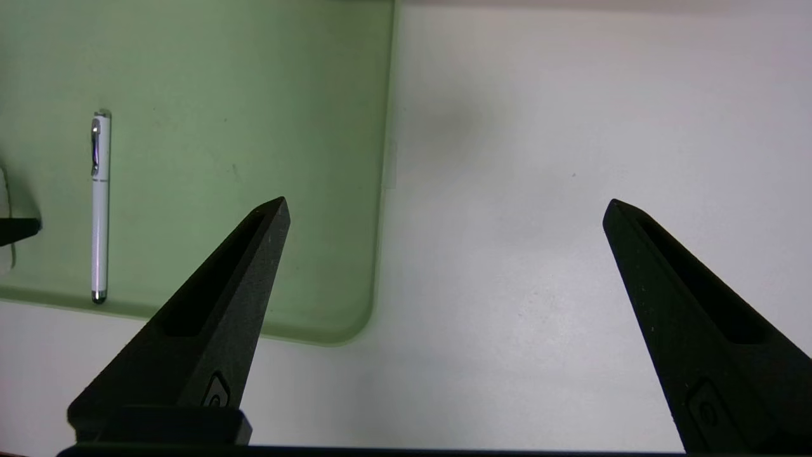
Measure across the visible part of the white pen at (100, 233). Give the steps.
True span ~ 13.9 cm
Opposite edges: (100, 303), (101, 110)
Span in the image = sqrt((101 - 100)**2 + (303 - 110)**2) = 193 px
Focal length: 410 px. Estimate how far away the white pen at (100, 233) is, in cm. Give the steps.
Depth = focal length * true span / span in the image = 410 * 13.9 / 193 = 29.5 cm
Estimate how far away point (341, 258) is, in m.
0.287
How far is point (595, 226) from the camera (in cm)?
27.0
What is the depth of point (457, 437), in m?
0.290
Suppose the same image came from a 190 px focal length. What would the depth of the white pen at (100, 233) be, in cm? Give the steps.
Depth = focal length * true span / span in the image = 190 * 13.9 / 193 = 13.7 cm
